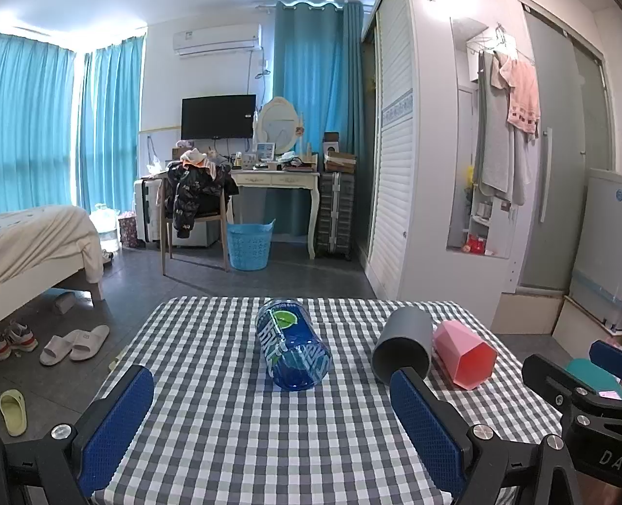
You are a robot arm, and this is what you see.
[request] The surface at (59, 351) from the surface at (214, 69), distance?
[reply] 9.2 ft
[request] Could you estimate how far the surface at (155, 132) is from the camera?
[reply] 8.9 ft
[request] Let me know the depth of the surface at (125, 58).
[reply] 8.2 ft
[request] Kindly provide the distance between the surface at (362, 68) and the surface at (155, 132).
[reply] 7.2 ft
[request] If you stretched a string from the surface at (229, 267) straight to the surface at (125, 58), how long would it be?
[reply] 9.6 ft
